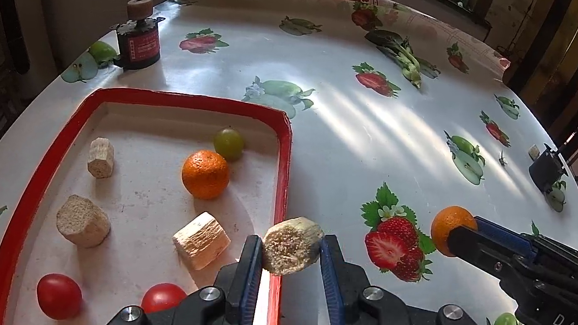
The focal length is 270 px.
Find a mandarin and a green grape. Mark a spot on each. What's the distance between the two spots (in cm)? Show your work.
Mandarin: pixel (206, 170), depth ≈ 17.9 cm
Green grape: pixel (227, 140), depth ≈ 21.3 cm
Offset in the image plane ≈ 2.5 cm
Depth offset = 21.3 - 17.9 = 3.4 cm
Distance = √(offset in the image plane² + depth offset²) = √(2.5² + 3.4²) = 4.2 cm
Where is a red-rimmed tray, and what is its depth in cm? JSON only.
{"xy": [121, 113], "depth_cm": 23.1}
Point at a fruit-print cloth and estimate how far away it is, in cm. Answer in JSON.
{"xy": [401, 19], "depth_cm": 50.3}
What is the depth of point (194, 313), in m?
0.069
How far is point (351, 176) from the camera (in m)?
0.245
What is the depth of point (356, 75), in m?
0.368
